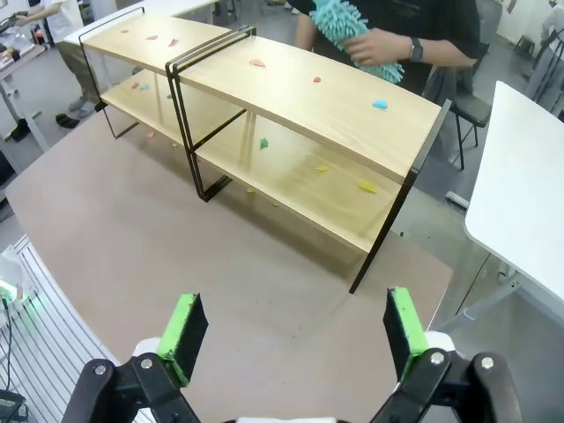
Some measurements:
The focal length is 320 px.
> i need the depth for the spot at (21, 278)
(1) 1.093m (2) 0.719m
2
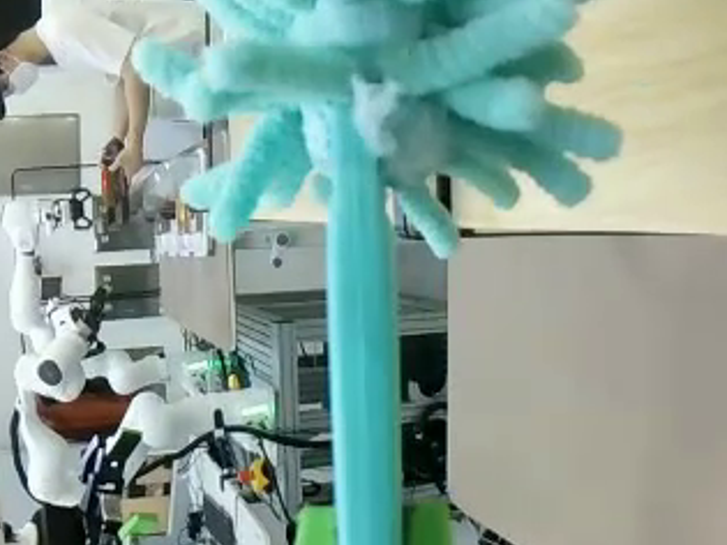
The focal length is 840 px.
> i need the depth for the spot at (181, 317)
(1) 2.734m (2) 1.651m
1
